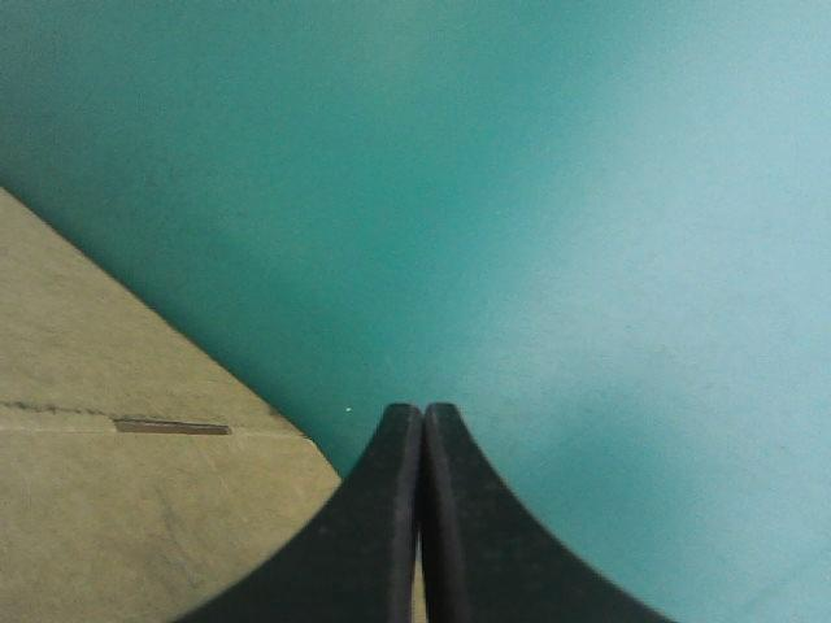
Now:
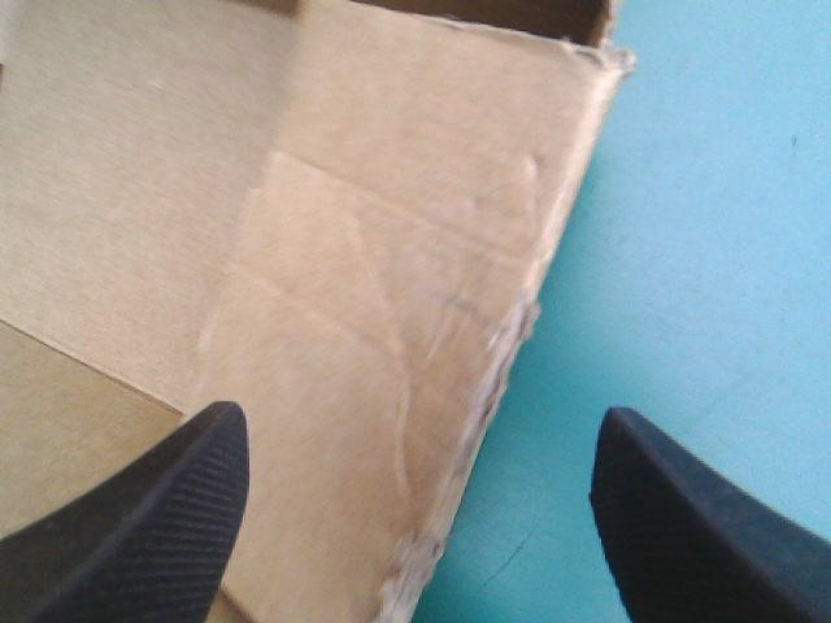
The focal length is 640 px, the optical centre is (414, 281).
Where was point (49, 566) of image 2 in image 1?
on the gripper
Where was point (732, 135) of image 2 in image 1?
[804, 300]
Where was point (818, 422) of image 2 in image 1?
out of view
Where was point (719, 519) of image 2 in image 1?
on the gripper
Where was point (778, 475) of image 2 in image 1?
out of view
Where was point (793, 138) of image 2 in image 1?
out of view
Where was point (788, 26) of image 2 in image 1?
out of view
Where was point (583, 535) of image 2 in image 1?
out of view
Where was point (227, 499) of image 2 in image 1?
on the gripper
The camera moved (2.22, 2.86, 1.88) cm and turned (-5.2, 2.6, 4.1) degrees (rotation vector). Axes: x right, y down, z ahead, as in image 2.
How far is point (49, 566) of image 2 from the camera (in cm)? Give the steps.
Match in image 1: it moves with the camera, so can't triangulate
Depth ≈ 6.8 cm
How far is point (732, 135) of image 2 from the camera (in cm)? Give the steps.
Match in image 1: (804, 300)
Lens distortion: small
With the camera's turn undone = (804, 300) rotated by (5.2, -2.6, -4.1) degrees = (765, 216)
Disparity in y = 216 − 135 = 81 px
Pixels from centre = 216 − 281 = -65 px
Depth = (focal length × move down − pixels from centre × move ahead) / disparity = (640 × 2.86 − (-65) × 1.88) / 81 = (1830.4 − (-122.2)) / 81 = 1952.6 / 81 = 24.1 cm
